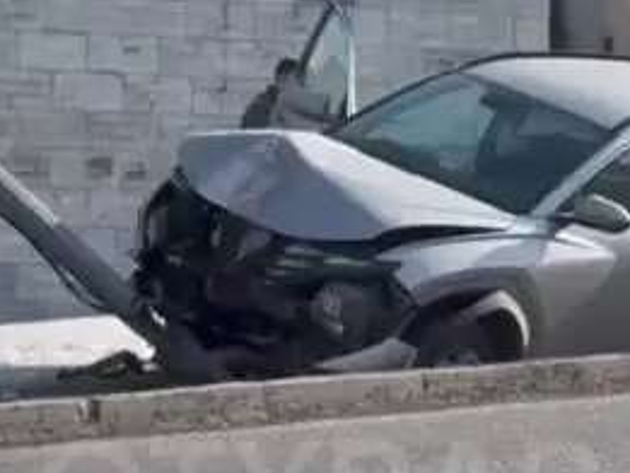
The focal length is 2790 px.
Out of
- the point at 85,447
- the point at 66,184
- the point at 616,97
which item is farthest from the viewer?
the point at 66,184

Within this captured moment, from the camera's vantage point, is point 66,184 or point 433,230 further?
point 66,184

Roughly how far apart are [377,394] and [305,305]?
57 cm

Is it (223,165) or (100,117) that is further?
(100,117)

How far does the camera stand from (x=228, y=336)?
46.9 ft

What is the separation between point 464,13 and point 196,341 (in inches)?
228

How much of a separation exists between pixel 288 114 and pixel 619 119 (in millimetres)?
2881

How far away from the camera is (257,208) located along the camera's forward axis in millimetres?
14013

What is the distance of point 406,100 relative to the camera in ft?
50.9

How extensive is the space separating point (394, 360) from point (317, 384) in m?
0.47

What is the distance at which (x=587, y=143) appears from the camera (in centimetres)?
1484

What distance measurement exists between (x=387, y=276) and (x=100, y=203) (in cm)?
501

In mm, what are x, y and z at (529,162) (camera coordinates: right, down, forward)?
(1143, -392, 14804)

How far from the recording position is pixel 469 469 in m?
11.9

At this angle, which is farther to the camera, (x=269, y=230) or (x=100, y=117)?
(x=100, y=117)

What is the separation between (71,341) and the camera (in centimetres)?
1676

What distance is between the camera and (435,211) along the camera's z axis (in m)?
14.1

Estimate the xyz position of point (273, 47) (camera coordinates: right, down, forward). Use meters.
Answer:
(-0.28, -1.27, 18.78)

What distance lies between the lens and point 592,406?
1403cm

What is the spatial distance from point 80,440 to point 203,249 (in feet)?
5.41

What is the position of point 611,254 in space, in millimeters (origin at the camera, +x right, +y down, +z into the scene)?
(1566, 96, 14656)

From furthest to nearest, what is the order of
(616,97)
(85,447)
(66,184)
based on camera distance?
(66,184), (616,97), (85,447)

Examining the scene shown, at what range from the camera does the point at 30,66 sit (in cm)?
1817
